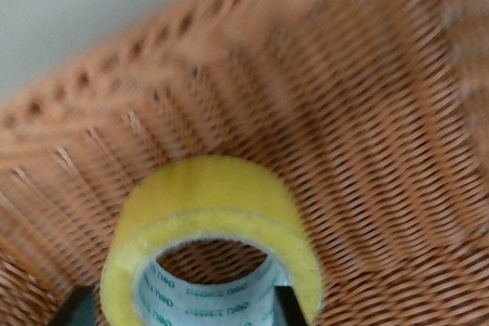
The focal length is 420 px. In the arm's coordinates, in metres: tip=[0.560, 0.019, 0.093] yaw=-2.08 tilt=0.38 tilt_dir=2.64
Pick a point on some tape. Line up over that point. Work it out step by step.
Tape: pixel (183, 324)
Spot straight below the gripper: (191, 179)
Offset right in the picture ≈ -0.005 m
Offset up in the picture ≈ -0.066 m
Picture right, in the arm's axes = (cos(yaw), sin(yaw)) = (cos(-2.08), sin(-2.08)) = (-0.487, -0.873)
Picture up, in the arm's axes = (-sin(yaw), cos(yaw)) = (0.873, -0.487)
Move = offset right * picture right + offset up * picture up = -0.005 * (-0.487, -0.873) + (-0.066) * (0.873, -0.487) = (-0.055, 0.037) m
Goal = tip + move = (0.560, 0.019) + (-0.055, 0.037) = (0.505, 0.056) m
Length of the move = sqrt((-0.055)^2 + 0.037^2) = 0.066 m
Lined up before moving (within 0.02 m)? 0.066 >= 0.02, so no
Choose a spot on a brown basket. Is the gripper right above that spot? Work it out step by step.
Brown basket: pixel (369, 60)
Spot straight below the gripper: (191, 179)
Offset right in the picture ≈ 0.093 m
Offset up in the picture ≈ 0.071 m
Picture right, in the arm's axes = (cos(yaw), sin(yaw)) = (cos(-2.08), sin(-2.08)) = (-0.487, -0.873)
Picture up, in the arm's axes = (-sin(yaw), cos(yaw)) = (0.873, -0.487)
Move = offset right * picture right + offset up * picture up = 0.093 * (-0.487, -0.873) + 0.071 * (0.873, -0.487) = (0.017, -0.116) m
Goal = tip + move = (0.560, 0.019) + (0.017, -0.116) = (0.577, -0.097) m
Length of the move = sqrt(0.017^2 + (-0.116)^2) = 0.117 m
Lined up (within 0.02 m)? 0.117 >= 0.02, so no
